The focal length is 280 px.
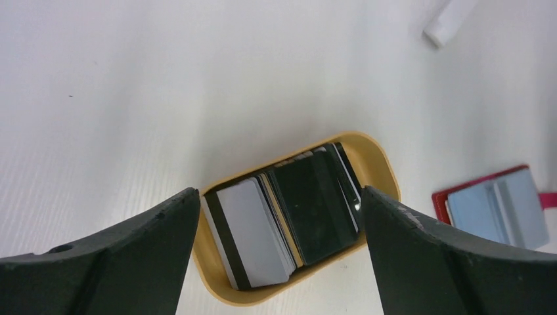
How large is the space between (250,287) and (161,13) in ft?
0.865

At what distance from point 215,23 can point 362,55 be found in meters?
0.164

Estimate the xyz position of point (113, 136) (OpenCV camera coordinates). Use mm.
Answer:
(-148, -19, 245)

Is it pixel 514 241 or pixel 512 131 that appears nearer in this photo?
pixel 514 241

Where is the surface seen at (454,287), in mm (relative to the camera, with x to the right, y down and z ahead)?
(42, 31, 68)

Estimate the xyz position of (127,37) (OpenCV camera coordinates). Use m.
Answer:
(-0.142, -0.111, 0.257)

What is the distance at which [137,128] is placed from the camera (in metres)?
0.251

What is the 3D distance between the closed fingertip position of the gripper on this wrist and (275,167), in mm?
93

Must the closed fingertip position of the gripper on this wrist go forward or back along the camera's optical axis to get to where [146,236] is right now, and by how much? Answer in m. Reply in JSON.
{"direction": "back", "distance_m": 0.059}

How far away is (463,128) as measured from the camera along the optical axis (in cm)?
34.9

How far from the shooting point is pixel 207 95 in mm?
271

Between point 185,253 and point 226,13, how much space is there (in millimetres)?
248

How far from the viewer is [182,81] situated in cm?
26.6

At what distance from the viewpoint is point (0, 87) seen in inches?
8.95

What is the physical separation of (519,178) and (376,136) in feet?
0.666

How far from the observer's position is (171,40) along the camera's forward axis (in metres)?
0.268

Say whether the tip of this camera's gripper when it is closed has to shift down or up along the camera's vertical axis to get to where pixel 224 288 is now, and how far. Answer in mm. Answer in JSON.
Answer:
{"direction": "down", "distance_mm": 88}

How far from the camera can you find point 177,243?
0.117 metres

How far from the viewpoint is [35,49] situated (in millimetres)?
237

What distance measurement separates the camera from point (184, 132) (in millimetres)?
261

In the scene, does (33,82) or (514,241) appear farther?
(514,241)

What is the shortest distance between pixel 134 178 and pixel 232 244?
0.103m

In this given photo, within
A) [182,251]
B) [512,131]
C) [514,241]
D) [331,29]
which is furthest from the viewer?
[512,131]

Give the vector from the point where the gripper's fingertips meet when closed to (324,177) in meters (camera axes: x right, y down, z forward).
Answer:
(0.039, -0.002, 0.101)

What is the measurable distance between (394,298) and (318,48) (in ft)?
0.875

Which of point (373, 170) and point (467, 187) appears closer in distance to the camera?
point (373, 170)

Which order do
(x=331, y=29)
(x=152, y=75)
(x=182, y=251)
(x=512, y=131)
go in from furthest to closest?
(x=512, y=131), (x=331, y=29), (x=152, y=75), (x=182, y=251)
